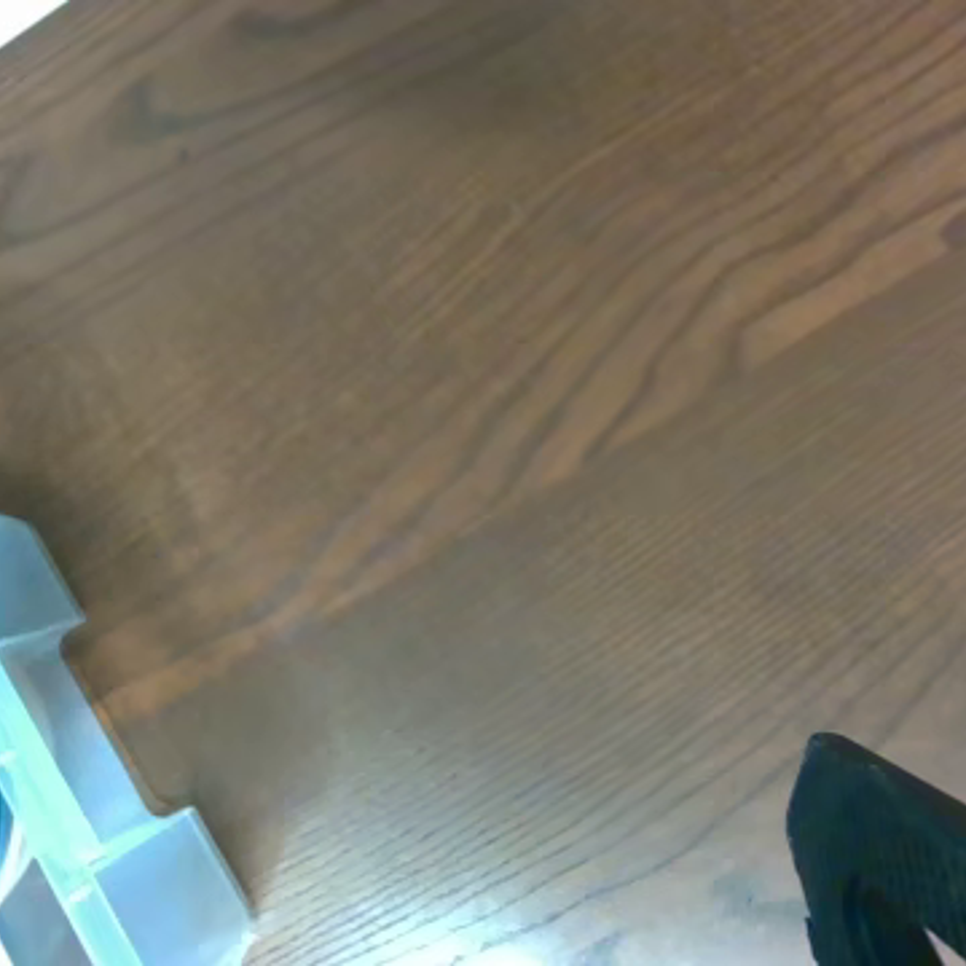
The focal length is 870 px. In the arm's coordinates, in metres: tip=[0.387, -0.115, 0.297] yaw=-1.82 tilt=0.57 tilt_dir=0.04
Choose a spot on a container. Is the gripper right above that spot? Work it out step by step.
Container: pixel (130, 897)
Going straight down, the gripper lands at: (484, 636)
Gap right in the picture ≈ -0.123 m
Gap up in the picture ≈ -0.091 m
Picture right, in the arm's axes = (cos(yaw), sin(yaw)) = (cos(-1.82), sin(-1.82)) = (-0.247, -0.969)
Picture up, in the arm's axes = (-sin(yaw), cos(yaw)) = (0.969, -0.247)
Move = gap right * picture right + gap up * picture up = -0.123 * (-0.247, -0.969) + (-0.091) * (0.969, -0.247) = (-0.058, 0.142) m
New position = tip + move = (0.387, -0.115) + (-0.058, 0.142) = (0.329, 0.027) m
Length of the move = sqrt((-0.058)^2 + 0.142^2) = 0.153 m
Lined up (within 0.02 m)? 0.153 >= 0.02, so no
